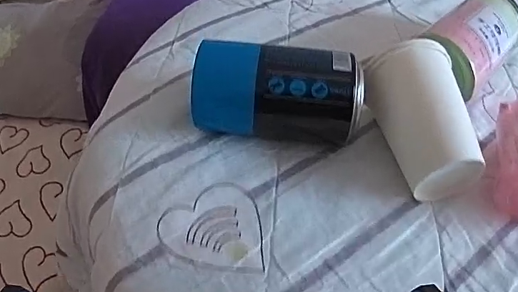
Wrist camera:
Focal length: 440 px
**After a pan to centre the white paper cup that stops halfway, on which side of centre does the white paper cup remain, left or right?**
right

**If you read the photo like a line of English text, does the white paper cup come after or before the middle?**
after

